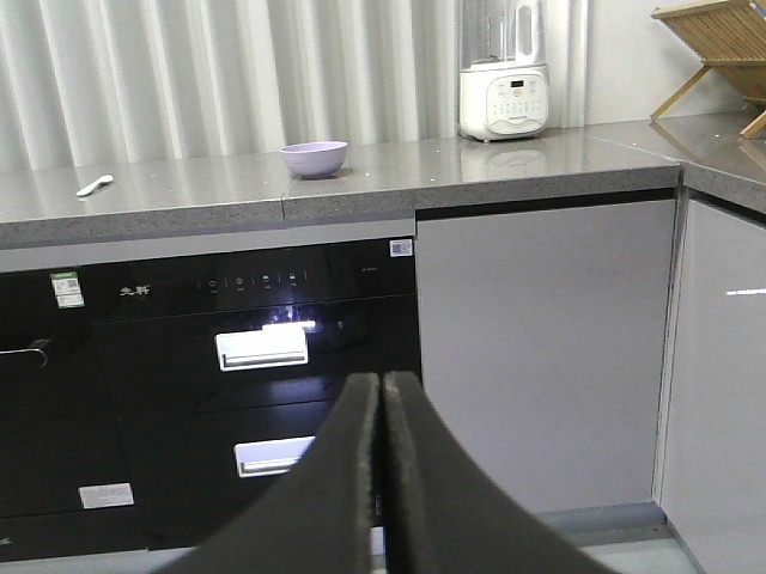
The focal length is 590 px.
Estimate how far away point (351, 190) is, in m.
1.041
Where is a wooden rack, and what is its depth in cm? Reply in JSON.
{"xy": [718, 48], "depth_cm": 141.2}
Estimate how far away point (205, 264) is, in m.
1.061
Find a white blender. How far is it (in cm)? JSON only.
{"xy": [504, 73], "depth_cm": 138.8}
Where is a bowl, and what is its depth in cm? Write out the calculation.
Pixel: (315, 157)
Endpoints: (287, 163), (346, 156)
Apparent size = sqrt((346 - 287)^2 + (163 - 156)^2) = 59 px
Physical size ≈ 11.6 cm
Distance from the camera = focal length * physical size / apparent size = 590 * 11.6 / 59 = 116.0 cm
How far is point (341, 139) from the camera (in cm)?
165.0
